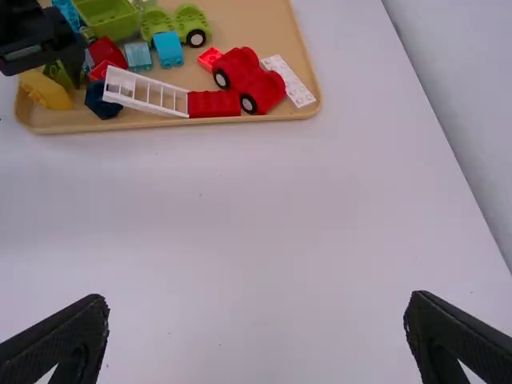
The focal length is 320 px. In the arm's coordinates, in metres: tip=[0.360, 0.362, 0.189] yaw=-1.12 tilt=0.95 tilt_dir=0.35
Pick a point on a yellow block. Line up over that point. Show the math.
Yellow block: at (46, 90)
Where the gripper would land: (226, 345)
Gap right in the image ≈ -0.217 m
Gap up in the image ≈ 0.261 m
Image right, in the arm's axes = (cos(yaw), sin(yaw)) = (cos(-1.12), sin(-1.12)) = (0.436, -0.900)
Image up, in the arm's axes = (-sin(yaw), cos(yaw)) = (0.900, 0.436)
Move = gap right × image right + gap up × image up = -0.217 × (0.436, -0.900) + 0.261 × (0.900, 0.436) = (0.140, 0.309) m
New position = tip + move = (0.360, 0.362) + (0.140, 0.309) = (0.500, 0.671) m
Length of the move = √(0.140² + 0.309²) = 0.339 m
Lined up already (within 0.02 m)? 0.339 ≥ 0.02, so no
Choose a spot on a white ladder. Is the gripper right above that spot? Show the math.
White ladder: at (148, 93)
Where the gripper would land: (226, 345)
Gap right in the image ≈ -0.108 m
Gap up in the image ≈ 0.275 m
Image right, in the arm's axes = (cos(yaw), sin(yaw)) = (cos(-1.12), sin(-1.12)) = (0.436, -0.900)
Image up, in the arm's axes = (-sin(yaw), cos(yaw)) = (0.900, 0.436)
Move = gap right × image right + gap up × image up = -0.108 × (0.436, -0.900) + 0.275 × (0.900, 0.436) = (0.200, 0.217) m
New position = tip + move = (0.360, 0.362) + (0.200, 0.217) = (0.560, 0.579) m
Length of the move = √(0.200² + 0.217²) = 0.295 m
Lined up (within 0.02 m)? 0.295 ≥ 0.02, so no
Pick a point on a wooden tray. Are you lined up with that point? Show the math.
Wooden tray: at (308, 80)
Where the gripper would land: (226, 345)
Gap right in the image ≈ 0.102 m
Gap up in the image ≈ 0.343 m
Image right, in the arm's axes = (cos(yaw), sin(yaw)) = (cos(-1.12), sin(-1.12)) = (0.436, -0.900)
Image up, in the arm's axes = (-sin(yaw), cos(yaw)) = (0.900, 0.436)
Move = gap right × image right + gap up × image up = 0.102 × (0.436, -0.900) + 0.343 × (0.900, 0.436) = (0.353, 0.058) m
New position = tip + move = (0.360, 0.362) + (0.353, 0.058) = (0.713, 0.420) m
Length of the move = √(0.353² + 0.058²) = 0.358 m
Lined up (within 0.02 m)? 0.358 ≥ 0.02, so no
